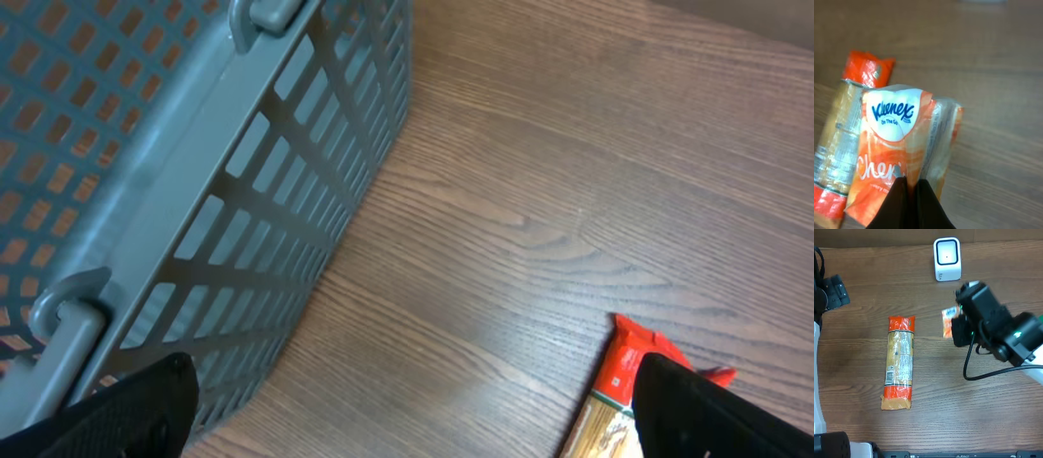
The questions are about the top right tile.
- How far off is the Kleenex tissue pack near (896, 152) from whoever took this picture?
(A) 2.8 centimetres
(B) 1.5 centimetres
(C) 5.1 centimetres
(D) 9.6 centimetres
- D
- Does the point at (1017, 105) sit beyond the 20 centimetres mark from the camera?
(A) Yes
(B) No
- A
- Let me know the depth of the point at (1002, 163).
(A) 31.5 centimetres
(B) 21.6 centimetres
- A
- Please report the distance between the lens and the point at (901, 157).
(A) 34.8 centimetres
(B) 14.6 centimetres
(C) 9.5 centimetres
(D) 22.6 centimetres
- C
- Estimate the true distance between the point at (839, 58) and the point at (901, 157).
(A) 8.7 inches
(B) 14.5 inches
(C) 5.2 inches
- B
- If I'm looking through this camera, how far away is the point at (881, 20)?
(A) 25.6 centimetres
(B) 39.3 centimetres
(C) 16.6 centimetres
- B
